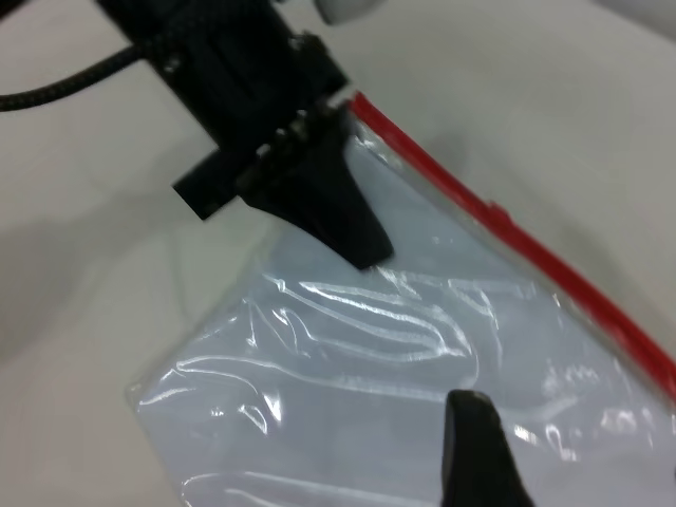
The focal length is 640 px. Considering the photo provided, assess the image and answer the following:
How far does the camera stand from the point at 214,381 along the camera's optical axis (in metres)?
0.38

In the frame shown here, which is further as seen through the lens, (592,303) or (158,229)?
(158,229)

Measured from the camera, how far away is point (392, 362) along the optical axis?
0.36 m

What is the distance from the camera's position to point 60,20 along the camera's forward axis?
1.973 feet

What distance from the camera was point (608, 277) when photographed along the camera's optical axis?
0.34 meters

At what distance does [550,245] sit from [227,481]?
22.0 cm

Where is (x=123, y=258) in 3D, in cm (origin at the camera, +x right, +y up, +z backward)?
(-14.7, 0.0, -45.4)

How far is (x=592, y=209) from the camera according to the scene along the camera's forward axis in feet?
1.21

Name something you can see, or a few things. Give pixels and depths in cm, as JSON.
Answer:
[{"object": "red zipper", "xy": [569, 280], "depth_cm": 34.5}, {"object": "bag", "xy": [349, 400], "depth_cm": 35.1}]

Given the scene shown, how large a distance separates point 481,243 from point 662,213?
0.319 ft

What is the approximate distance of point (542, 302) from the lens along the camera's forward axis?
0.35 meters

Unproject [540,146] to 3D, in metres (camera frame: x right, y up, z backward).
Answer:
(0.130, 0.071, -0.404)

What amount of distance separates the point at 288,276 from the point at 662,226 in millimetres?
214

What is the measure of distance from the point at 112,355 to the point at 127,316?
2.8cm

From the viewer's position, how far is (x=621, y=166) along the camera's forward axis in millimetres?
378

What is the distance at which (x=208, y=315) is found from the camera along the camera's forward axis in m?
0.41
